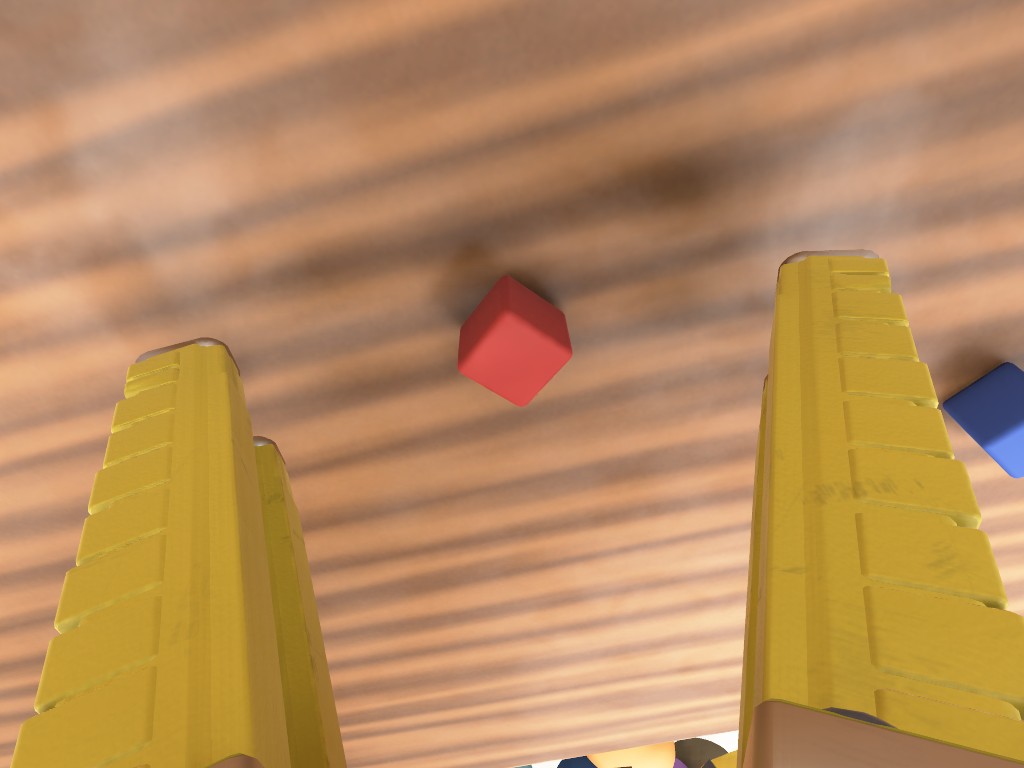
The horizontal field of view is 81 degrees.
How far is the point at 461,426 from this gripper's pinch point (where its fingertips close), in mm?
48

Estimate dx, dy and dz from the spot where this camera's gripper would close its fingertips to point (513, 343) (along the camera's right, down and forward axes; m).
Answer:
(0.001, -0.007, -0.001)

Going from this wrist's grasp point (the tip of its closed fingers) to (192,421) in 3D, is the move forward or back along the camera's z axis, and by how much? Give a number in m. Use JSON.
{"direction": "back", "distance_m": 0.038}

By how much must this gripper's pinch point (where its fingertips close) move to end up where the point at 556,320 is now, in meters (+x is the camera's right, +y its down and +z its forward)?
(0.013, -0.014, 0.010)

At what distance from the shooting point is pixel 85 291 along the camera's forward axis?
0.16m

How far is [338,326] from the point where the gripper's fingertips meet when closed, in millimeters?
53

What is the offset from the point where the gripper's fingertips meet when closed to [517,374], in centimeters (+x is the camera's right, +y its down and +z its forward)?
(0.2, 0.0, 0.5)

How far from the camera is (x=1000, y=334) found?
0.575 feet

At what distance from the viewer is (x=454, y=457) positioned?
19.7 centimetres

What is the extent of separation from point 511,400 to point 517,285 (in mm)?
30

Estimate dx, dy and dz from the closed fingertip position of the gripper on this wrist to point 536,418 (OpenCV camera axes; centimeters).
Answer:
(0.9, 1.4, 4.2)

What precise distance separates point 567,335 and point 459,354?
1.11 inches

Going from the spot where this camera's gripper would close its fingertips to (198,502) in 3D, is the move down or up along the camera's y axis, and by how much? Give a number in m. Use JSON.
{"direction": "down", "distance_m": 0.021}

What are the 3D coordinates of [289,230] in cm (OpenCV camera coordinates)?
(-5.6, -3.9, 15.1)

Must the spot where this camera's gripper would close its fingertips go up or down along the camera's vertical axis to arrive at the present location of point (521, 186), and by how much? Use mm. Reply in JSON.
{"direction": "up", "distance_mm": 45}

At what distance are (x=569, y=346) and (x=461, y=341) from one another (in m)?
0.03

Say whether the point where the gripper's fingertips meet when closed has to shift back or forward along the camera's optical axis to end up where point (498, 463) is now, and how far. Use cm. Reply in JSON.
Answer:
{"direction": "forward", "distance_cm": 5.2}

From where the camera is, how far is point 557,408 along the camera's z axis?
0.19 m

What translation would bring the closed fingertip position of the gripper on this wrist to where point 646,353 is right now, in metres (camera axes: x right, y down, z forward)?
(0.040, -0.006, 0.029)

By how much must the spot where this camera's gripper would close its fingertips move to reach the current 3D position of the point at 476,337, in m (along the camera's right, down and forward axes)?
(-0.008, -0.009, 0.002)
